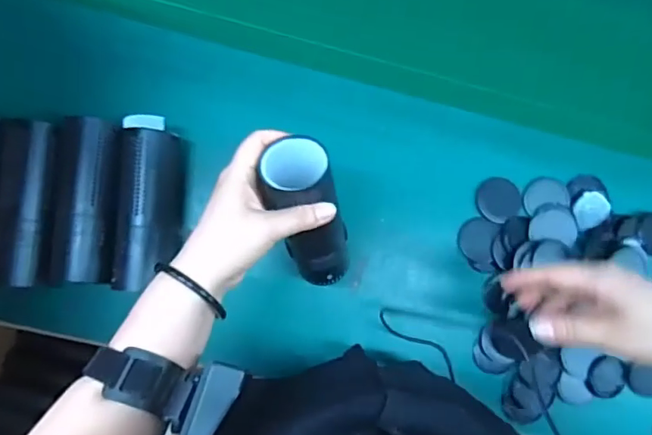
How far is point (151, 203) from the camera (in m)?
0.502
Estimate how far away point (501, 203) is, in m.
0.583
